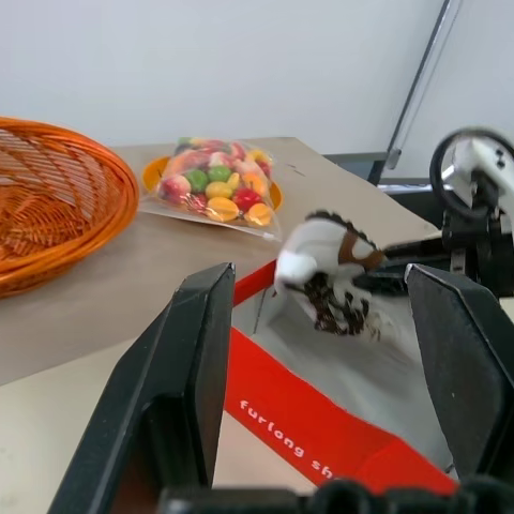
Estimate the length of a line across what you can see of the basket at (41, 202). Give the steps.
Real size: about 13.7 cm
Endpoints: (41, 123), (41, 284)
Apparent size = 284 - 123 = 161 px
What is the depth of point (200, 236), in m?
0.49
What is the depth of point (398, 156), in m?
0.99
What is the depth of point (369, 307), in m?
0.30
